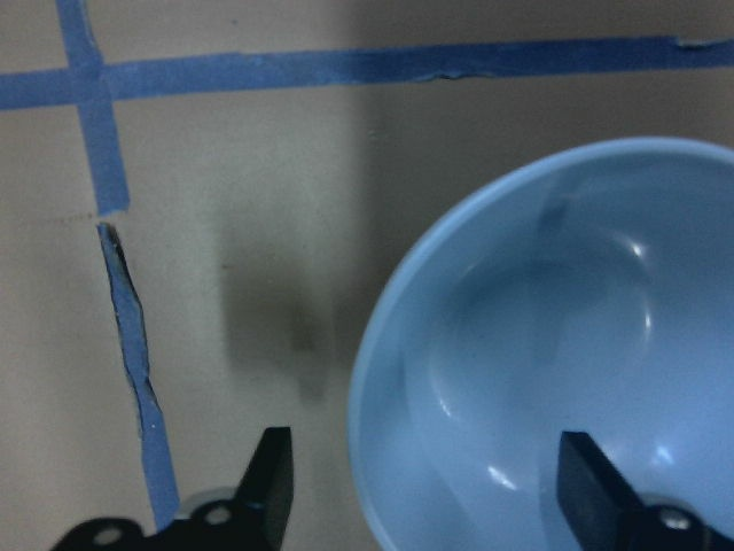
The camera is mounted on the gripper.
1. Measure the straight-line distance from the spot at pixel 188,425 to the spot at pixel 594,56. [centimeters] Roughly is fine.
18
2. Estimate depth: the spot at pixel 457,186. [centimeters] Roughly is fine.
17
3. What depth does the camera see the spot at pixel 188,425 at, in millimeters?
185
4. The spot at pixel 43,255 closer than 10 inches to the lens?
yes
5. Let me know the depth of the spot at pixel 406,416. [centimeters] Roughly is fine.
17
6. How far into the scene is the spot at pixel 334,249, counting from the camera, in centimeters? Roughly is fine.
17
